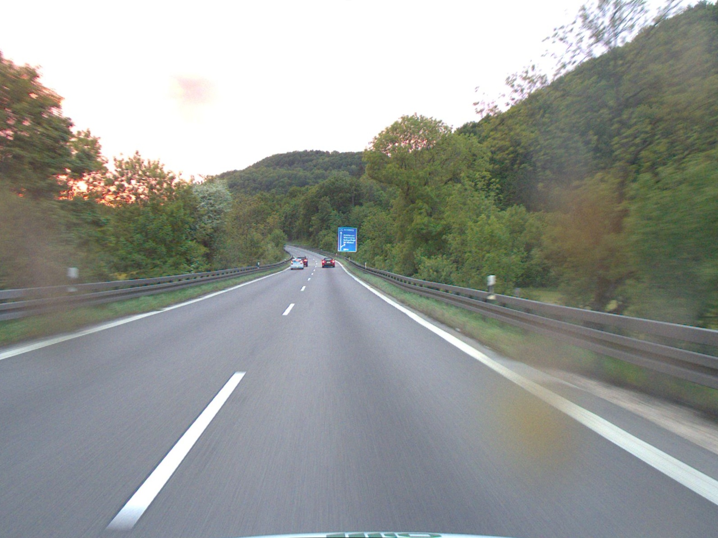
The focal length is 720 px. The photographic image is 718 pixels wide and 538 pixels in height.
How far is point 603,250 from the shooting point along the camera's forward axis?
1199 inches

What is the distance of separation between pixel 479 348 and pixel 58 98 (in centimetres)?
2108

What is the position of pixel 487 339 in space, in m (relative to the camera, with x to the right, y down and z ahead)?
(2.65, 1.40, 15.08)

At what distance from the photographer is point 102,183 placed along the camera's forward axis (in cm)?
5352

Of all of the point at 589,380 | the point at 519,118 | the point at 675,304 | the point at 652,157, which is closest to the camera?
the point at 589,380

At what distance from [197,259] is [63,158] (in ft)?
68.9

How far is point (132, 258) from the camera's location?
163 ft

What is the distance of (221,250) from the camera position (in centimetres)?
6828

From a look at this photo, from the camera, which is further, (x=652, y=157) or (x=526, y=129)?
(x=526, y=129)

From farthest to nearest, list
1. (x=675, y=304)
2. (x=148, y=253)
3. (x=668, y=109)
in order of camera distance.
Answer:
(x=148, y=253) > (x=668, y=109) > (x=675, y=304)

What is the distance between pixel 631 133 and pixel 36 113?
89.6 ft

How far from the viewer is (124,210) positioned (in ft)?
178

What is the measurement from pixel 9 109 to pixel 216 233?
1165 inches

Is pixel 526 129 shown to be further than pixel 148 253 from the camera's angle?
No

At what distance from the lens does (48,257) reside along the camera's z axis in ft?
90.7

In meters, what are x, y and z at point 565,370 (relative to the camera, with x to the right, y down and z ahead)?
(3.26, 1.54, 11.51)

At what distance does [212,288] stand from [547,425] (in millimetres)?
32530

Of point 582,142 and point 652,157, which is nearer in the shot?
point 652,157

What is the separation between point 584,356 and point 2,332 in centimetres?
1048

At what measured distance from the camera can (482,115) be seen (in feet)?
134

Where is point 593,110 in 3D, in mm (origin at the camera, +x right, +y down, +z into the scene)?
(11735, -7594, 36506)

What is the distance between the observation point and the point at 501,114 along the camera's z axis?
39450 mm

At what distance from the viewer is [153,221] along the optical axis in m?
52.8
